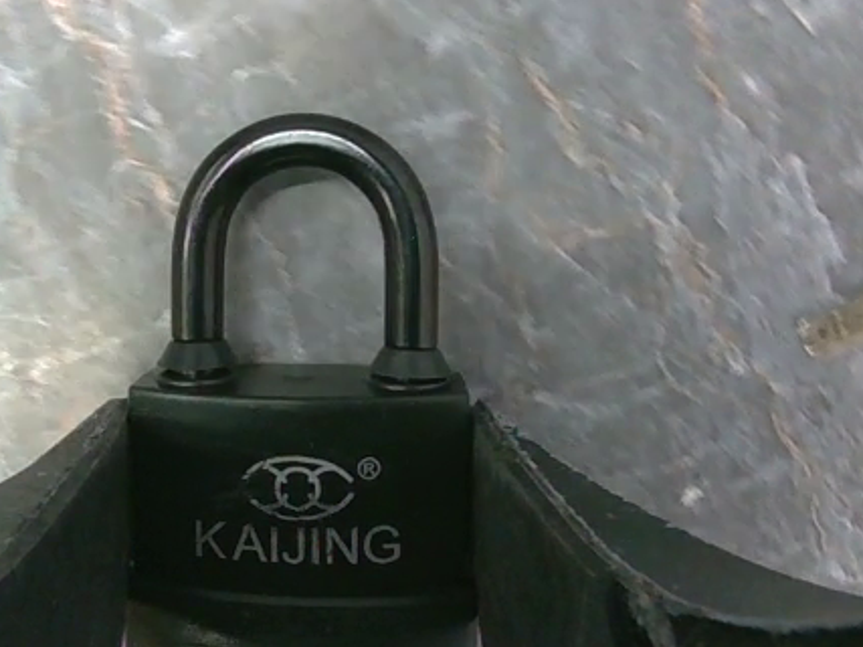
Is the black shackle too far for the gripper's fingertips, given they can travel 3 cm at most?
yes
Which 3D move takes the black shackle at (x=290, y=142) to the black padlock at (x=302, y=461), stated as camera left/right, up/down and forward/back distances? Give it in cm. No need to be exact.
right 0 cm, down 5 cm and back 1 cm
